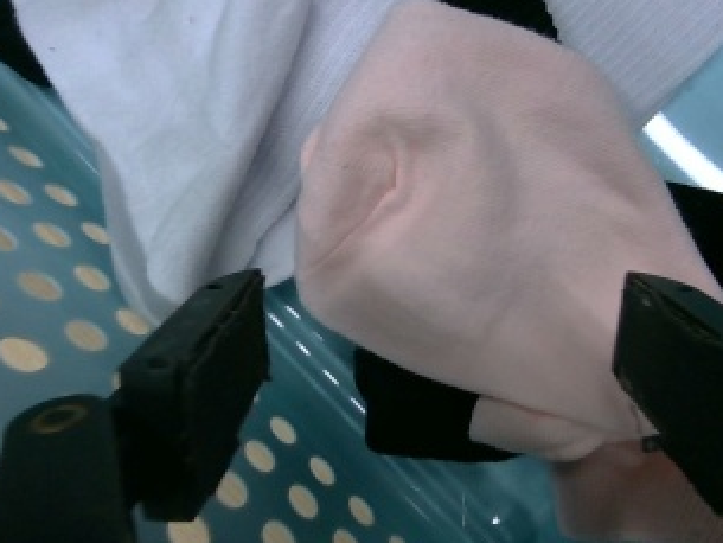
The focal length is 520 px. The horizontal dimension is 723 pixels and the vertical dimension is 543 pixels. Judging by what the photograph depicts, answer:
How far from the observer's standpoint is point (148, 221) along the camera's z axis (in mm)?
128

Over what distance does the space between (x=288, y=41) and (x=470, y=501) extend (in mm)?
136

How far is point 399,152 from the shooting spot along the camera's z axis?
10.9cm

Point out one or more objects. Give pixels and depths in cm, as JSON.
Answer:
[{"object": "white cloth", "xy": [188, 117], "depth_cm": 12.6}]

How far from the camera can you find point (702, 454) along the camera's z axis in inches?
2.61

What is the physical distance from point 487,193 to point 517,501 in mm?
97

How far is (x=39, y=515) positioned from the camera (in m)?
0.05

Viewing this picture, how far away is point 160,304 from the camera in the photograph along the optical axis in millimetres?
125

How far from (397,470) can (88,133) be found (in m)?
0.13

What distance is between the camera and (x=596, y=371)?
111 mm

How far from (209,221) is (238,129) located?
0.02 meters

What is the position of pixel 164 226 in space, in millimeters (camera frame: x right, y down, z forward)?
(-45, -10, 122)

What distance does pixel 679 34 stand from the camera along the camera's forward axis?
0.424ft

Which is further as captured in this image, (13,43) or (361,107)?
(13,43)

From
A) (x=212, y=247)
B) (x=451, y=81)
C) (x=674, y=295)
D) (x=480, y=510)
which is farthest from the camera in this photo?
(x=480, y=510)

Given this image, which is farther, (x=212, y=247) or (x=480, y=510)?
(x=480, y=510)

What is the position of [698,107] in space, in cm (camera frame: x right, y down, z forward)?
(9.2, -4.5, 13.3)

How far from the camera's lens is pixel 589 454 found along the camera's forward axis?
0.12m
